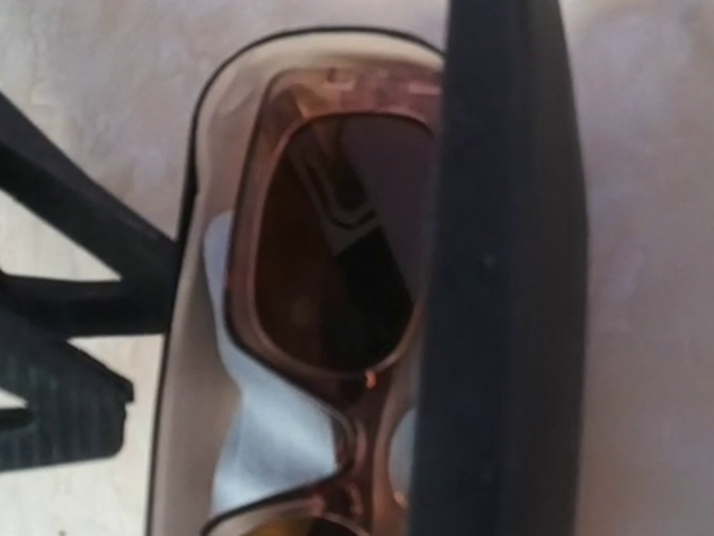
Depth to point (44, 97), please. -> The camera's distance to point (44, 97) comes out to 11.5 inches.
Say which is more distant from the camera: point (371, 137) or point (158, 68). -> Comparing how far point (371, 137) and point (158, 68) are from the camera, the farther is point (158, 68).
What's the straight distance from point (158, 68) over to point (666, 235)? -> distance from point (158, 68) to point (666, 235) is roughly 6.7 inches
